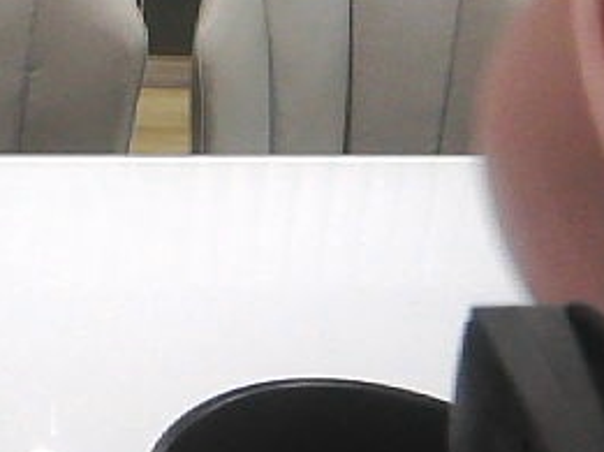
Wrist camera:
From the lens, pixel (x=223, y=170) is about 93cm away.
Pixel (x=540, y=416) is at a depth of 9cm.
The distance from pixel (x=54, y=279) to pixel (x=133, y=263) is 6cm.
The depth of pixel (x=133, y=263) is 76cm.
